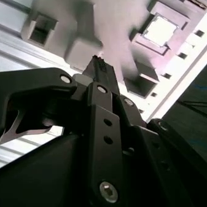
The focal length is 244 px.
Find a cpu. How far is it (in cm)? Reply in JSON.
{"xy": [159, 29], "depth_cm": 33.3}
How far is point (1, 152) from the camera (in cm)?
49.1
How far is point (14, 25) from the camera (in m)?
0.354
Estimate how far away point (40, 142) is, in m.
0.481
